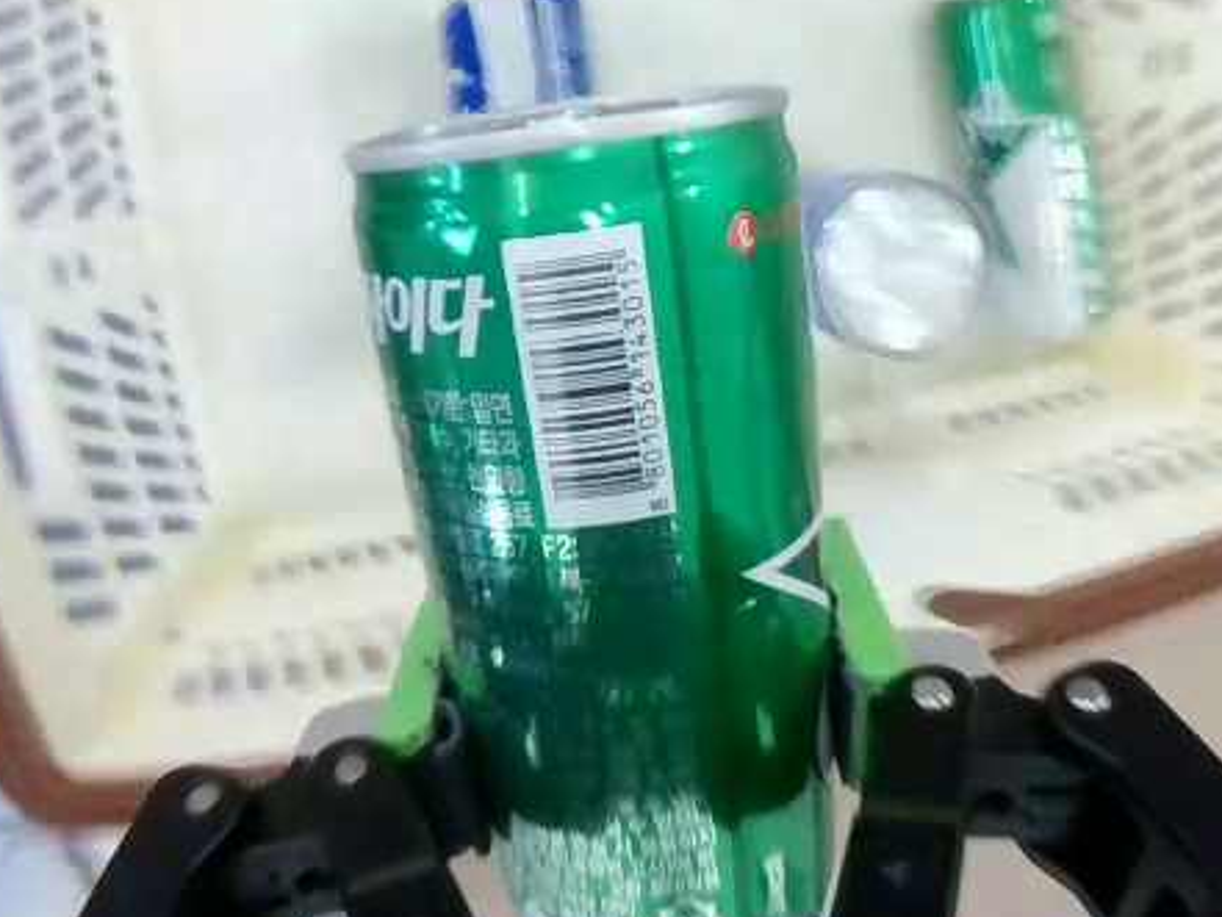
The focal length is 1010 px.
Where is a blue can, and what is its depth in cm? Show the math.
Pixel: (516, 45)
Endpoints: (444, 54), (590, 38)
Apparent span = √((590 − 444)² + (54 − 38)²) = 147 px
Physical span ≈ 5.0 cm
Depth = focal length × physical span ÷ apparent span = 1010 × 5.0 ÷ 147 = 34.4 cm
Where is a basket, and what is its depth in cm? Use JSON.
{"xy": [56, 475], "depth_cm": 25.4}
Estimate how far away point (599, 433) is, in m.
0.101
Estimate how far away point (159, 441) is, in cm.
33.1
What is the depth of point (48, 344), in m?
0.265
